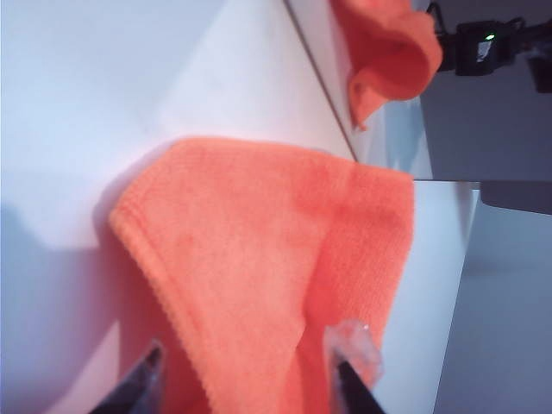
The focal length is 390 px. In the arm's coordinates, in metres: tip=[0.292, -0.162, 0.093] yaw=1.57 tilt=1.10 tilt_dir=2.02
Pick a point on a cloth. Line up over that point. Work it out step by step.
Cloth: at (395, 53)
Where the gripper would land: (81, 311)
Gap right in the picture: about 0.220 m
Gap up in the picture: about 0.129 m
Picture right, in the arm's axes = (cos(yaw), sin(yaw)) = (cos(1.57), sin(1.57)) = (0.001, 1.000)
Picture up, in the arm's axes = (-sin(yaw), cos(yaw)) = (-1.000, 0.001)
Move = gap right * picture right + gap up * picture up = 0.220 * (0.001, 1.000) + 0.129 * (-1.000, 0.001) = (-0.129, 0.220) m
New position = tip + move = (0.292, -0.162) + (-0.129, 0.220) = (0.163, 0.058) m
Distance to move = sqrt((-0.129)^2 + 0.220^2) = 0.255 m
Lined up to begin with (within 0.02 m)? 0.255 >= 0.02, so no
